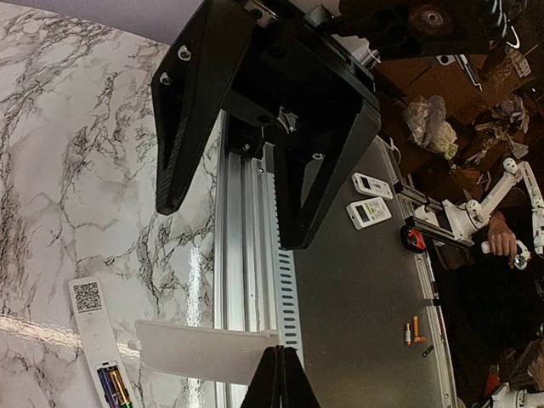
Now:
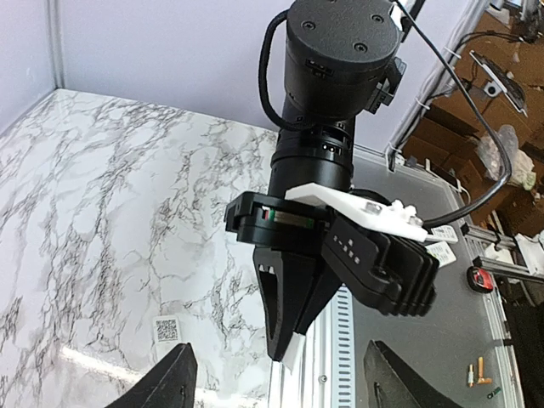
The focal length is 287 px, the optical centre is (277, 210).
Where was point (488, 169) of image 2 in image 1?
[412, 133]
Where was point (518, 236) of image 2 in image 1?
[445, 201]
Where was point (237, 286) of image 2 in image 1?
[167, 235]
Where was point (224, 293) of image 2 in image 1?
[152, 245]
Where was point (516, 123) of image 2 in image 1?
[446, 97]
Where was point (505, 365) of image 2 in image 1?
[435, 325]
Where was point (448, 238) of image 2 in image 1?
[384, 194]
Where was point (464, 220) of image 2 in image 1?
[397, 178]
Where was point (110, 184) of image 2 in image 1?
[16, 108]
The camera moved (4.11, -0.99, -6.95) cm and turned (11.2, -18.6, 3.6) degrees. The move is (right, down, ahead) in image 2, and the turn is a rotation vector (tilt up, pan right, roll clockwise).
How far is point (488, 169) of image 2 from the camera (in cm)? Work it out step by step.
In image 1: (412, 133)
Lens distortion: too large to triangulate
Estimated depth: about 150.7 cm
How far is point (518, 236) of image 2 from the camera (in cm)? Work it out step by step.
In image 1: (445, 201)
Lens distortion: too large to triangulate
Estimated depth: about 70.0 cm
